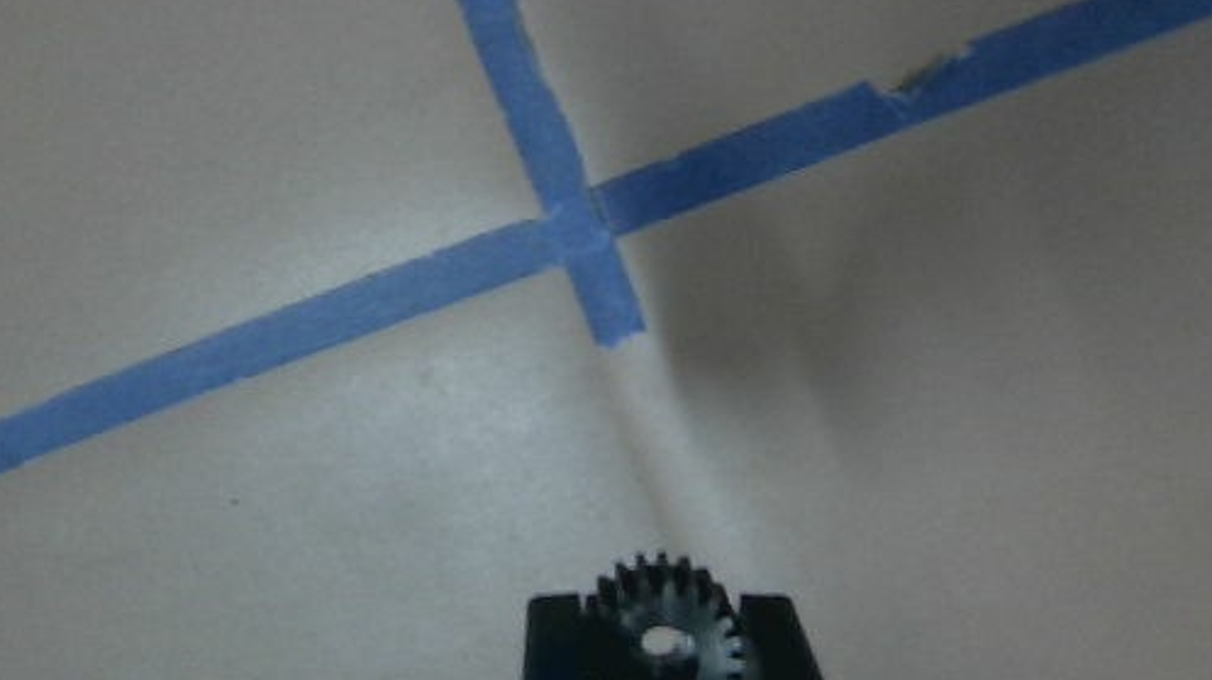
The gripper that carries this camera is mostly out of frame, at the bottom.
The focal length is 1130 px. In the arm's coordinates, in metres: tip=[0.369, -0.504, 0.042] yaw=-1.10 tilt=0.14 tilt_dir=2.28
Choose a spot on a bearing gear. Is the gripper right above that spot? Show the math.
Bearing gear: pixel (664, 630)
Where the gripper would land: (658, 666)
Error right in the picture ≈ 0.002 m
Error up in the picture ≈ 0.006 m
Picture right, in the arm's axes = (cos(yaw), sin(yaw)) = (cos(-1.10), sin(-1.10)) = (0.454, -0.891)
Picture up, in the arm's axes = (-sin(yaw), cos(yaw)) = (0.891, 0.454)
Move = error right × picture right + error up × picture up = 0.002 × (0.454, -0.891) + 0.006 × (0.891, 0.454) = (0.006, 0.001) m
Goal = tip + move = (0.369, -0.504) + (0.006, 0.001) = (0.375, -0.503) m
Distance to move = √(0.006² + 0.001²) = 0.006 m
Lined up (within 0.02 m)? 0.006 < 0.02, so yes
